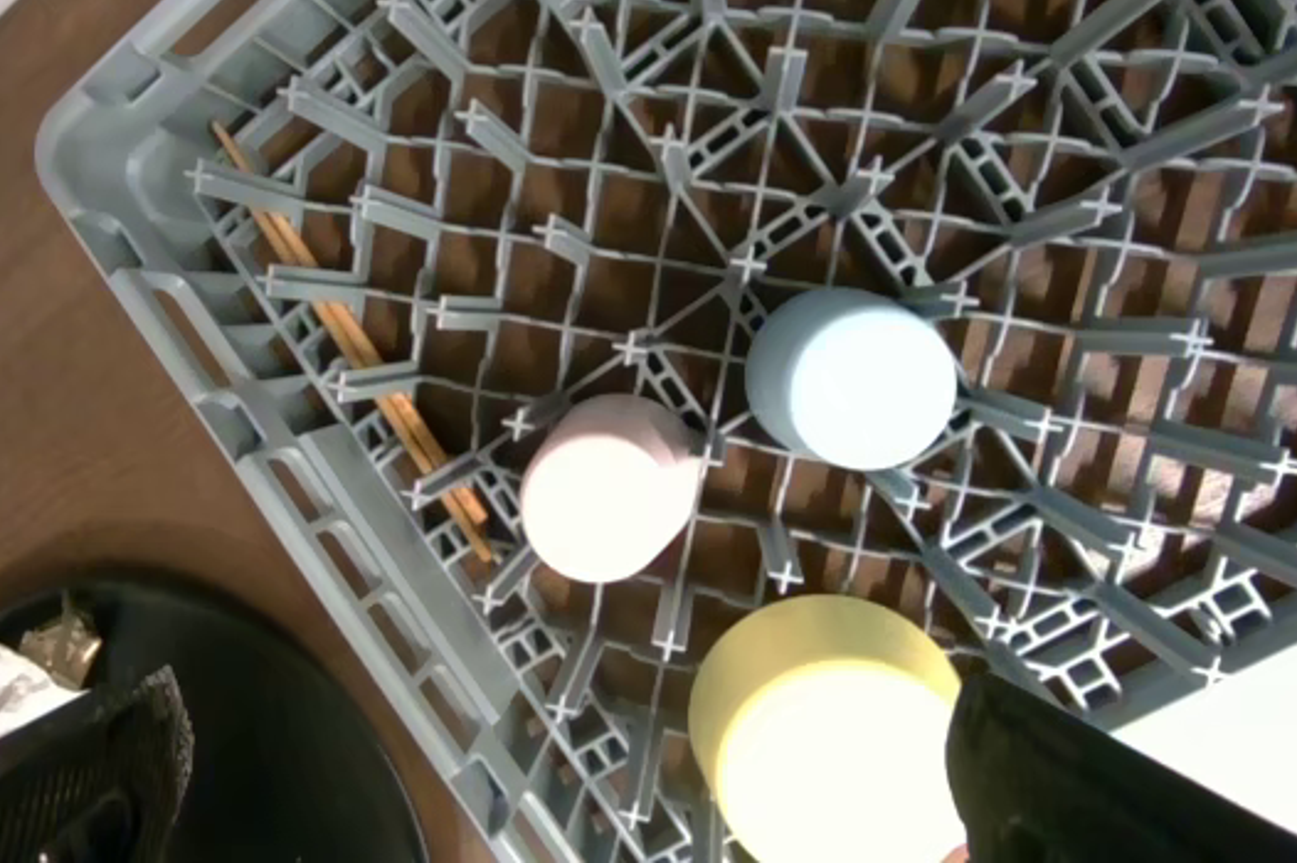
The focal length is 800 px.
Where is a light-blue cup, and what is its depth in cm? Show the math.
Position in the image: (851, 371)
Edges: (825, 459), (879, 297)
Size in the image = √((879 − 825)² + (459 − 297)²) = 171 px
Actual size ≈ 5.9 cm
Depth = focal length × actual size ÷ size in the image = 800 × 5.9 ÷ 171 = 27.6 cm
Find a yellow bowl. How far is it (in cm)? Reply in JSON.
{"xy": [824, 694], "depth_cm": 30.5}
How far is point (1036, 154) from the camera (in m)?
0.34
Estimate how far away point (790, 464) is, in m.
0.38
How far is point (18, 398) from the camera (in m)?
0.47
